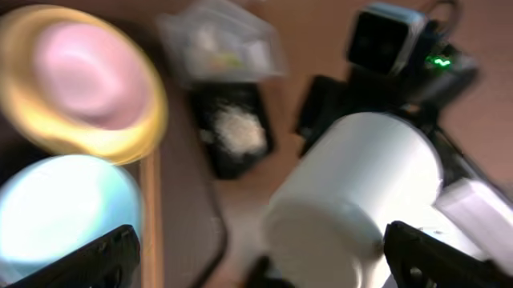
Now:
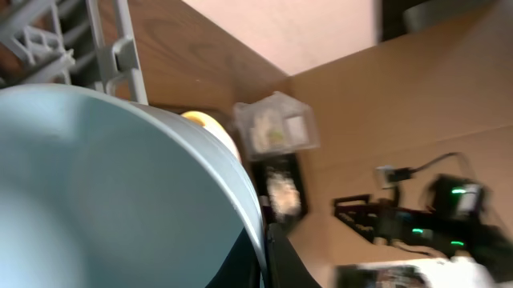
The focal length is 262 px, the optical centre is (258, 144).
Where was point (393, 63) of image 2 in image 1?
out of view
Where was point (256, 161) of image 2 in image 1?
[195, 89]
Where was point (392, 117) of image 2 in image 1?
hidden
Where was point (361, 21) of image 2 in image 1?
out of view
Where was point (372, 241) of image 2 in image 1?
hidden
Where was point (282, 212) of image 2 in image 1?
[239, 150]
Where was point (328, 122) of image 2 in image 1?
[301, 50]
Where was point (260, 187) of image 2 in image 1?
[200, 120]
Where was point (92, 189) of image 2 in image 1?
out of view
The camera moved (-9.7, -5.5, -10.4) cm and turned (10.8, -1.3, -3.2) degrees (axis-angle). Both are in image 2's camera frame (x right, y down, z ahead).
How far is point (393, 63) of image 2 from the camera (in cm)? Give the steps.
In image 1: out of view, so can't triangulate
Depth ≈ 96.0 cm
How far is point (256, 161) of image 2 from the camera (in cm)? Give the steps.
In image 1: (195, 89)
Lens distortion: small
Corrected for the turn = (195, 89) rotated by (-10.8, 1.3, 3.2) degrees = (204, 136)
Shift in x = 204 - 256 = -52 px
Pixels from centre = 204 - 258 = -54 px
Depth = (focal length · move right - pixels from centre · move ahead) / shift = (262 · (-9.7) - (-54) · (-10.4)) / (-52) = (-2541.4 - 561.6) / (-52) = -3103 / (-52) = 59.7 cm
